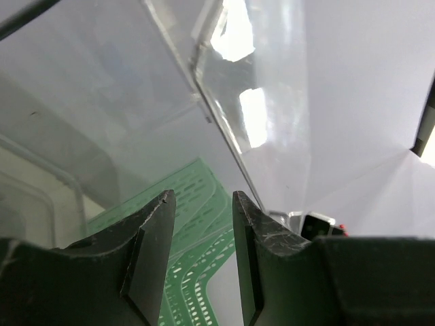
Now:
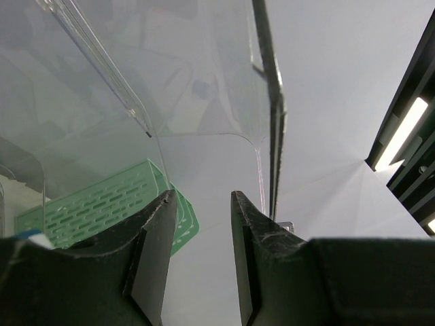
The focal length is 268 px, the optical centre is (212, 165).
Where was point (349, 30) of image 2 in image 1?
[380, 11]
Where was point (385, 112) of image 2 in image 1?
[427, 93]
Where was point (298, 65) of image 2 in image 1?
[332, 53]
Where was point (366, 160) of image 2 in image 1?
[411, 149]
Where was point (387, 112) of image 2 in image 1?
[429, 93]
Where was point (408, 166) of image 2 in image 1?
out of view
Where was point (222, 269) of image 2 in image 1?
hidden
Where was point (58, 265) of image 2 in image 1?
on the gripper
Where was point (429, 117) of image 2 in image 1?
out of view
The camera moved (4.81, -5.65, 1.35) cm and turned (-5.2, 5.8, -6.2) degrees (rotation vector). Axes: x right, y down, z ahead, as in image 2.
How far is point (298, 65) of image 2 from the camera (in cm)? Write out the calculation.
Same point in image 1: (332, 53)
Lens distortion: small
Without the rotation = (332, 53) rotated by (5.2, -5.8, 6.2) degrees = (317, 41)
Disparity in y = 41 - 65 = -24 px
Pixels from centre = 41 - 165 = -124 px
Depth = (focal length * move down - pixels from centre * move ahead) / disparity = (268 * (-5.65) - (-124) * 1.35) / (-24) = (-1514.2 - (-167.4)) / (-24) = -1346.8 / (-24) = 56.1 cm
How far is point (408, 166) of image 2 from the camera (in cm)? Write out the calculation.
Same point in image 1: out of view, so can't triangulate
Depth by eye: about 225.2 cm
